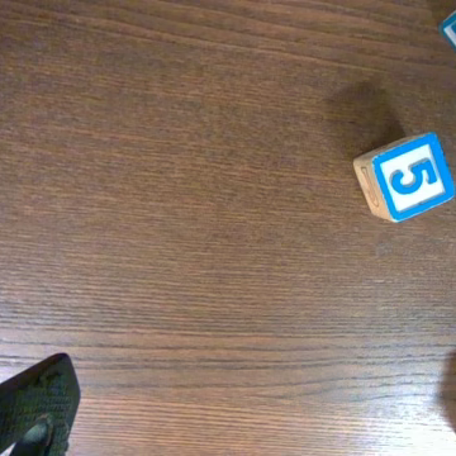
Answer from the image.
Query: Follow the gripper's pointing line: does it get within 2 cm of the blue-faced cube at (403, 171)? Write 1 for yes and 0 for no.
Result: 0
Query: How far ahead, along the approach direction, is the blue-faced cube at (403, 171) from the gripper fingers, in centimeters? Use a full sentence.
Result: In the gripper's forward direction, the gap from the tips to the blue-faced cube at (403, 171) measures 9.6 cm.
